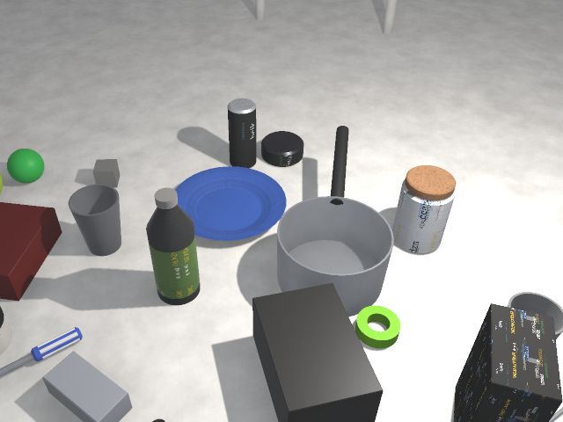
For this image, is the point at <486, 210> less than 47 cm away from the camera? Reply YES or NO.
NO

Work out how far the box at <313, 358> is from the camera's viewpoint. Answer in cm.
approx. 66.5 cm

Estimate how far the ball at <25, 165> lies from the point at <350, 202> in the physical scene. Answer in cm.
approx. 59.6 cm

